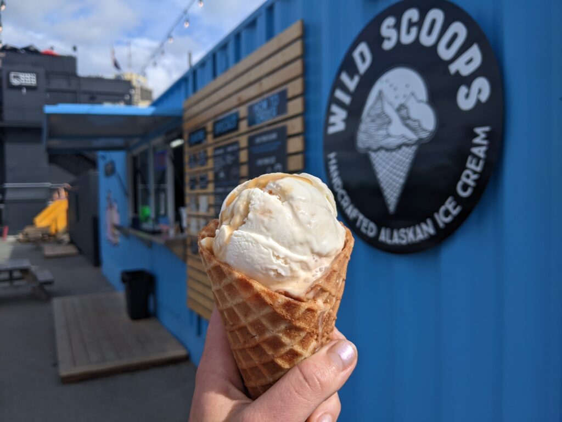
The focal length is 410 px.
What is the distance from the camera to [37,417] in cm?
427

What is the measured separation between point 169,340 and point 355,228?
14.4ft

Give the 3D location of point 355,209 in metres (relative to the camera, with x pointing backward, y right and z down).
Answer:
(-2.73, 0.50, -0.01)

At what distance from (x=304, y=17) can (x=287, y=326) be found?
2811 millimetres

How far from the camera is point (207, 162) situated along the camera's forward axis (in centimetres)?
504

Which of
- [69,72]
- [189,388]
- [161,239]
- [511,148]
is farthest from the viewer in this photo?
[69,72]

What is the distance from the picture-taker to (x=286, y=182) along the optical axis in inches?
54.3

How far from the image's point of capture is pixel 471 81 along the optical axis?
1.97 metres

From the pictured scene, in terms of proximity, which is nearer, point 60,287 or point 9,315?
point 9,315

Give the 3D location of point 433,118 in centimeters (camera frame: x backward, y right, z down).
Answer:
(-218, 82, -49)

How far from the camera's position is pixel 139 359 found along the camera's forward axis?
5.35 metres

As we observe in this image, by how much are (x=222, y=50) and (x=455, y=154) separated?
359 cm

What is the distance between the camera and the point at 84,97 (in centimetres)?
2527

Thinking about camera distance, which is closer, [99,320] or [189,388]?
[189,388]

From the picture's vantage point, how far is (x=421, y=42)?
2.21 metres

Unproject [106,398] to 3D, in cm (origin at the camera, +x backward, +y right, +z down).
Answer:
(-464, -199, 213)

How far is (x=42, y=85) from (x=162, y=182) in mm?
20484

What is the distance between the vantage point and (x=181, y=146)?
6.51 metres

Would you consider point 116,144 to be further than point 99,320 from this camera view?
Yes

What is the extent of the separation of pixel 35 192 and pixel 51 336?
19545mm

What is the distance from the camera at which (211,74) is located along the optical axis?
5.14 meters

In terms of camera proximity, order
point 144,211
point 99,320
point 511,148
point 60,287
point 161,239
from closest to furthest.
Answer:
point 511,148 < point 161,239 < point 99,320 < point 144,211 < point 60,287

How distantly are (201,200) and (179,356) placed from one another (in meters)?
2.19
